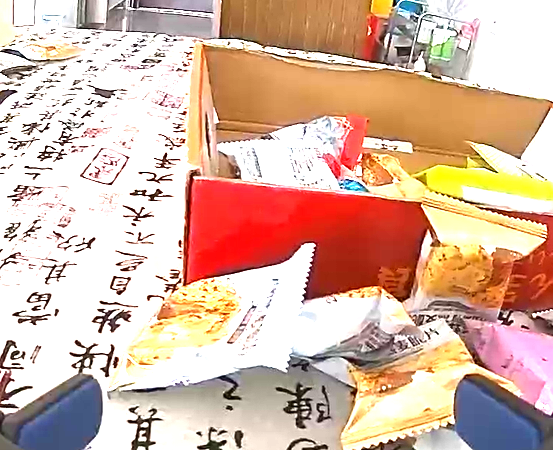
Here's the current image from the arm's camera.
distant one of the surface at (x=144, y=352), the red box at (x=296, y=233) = red box at (x=296, y=233)
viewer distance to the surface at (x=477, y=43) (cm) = 204.3
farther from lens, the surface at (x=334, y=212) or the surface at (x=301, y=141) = surface at (x=301, y=141)
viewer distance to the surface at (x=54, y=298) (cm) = 24.6
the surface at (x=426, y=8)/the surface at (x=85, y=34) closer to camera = surface at (x=85, y=34)
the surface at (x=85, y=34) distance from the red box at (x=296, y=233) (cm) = 57.9
